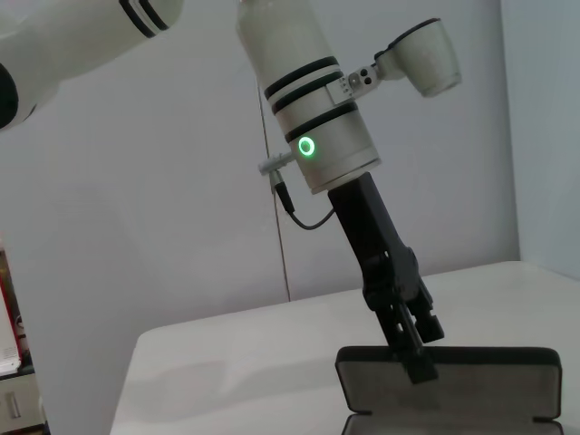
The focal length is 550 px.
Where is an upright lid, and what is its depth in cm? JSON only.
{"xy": [452, 378], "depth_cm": 41.5}
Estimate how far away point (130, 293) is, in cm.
77.2
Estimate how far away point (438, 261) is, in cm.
84.1
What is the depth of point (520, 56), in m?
0.760
